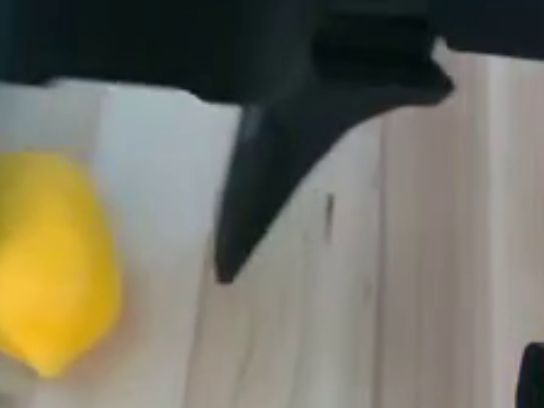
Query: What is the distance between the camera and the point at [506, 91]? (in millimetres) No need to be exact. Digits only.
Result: 282
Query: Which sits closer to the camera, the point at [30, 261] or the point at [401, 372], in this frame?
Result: point at [30, 261]
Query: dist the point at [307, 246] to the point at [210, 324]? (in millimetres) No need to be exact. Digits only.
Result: 40
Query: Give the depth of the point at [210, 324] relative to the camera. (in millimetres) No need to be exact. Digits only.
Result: 237
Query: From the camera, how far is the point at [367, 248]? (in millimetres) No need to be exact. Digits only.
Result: 251
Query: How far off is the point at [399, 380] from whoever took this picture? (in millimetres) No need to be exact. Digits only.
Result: 231
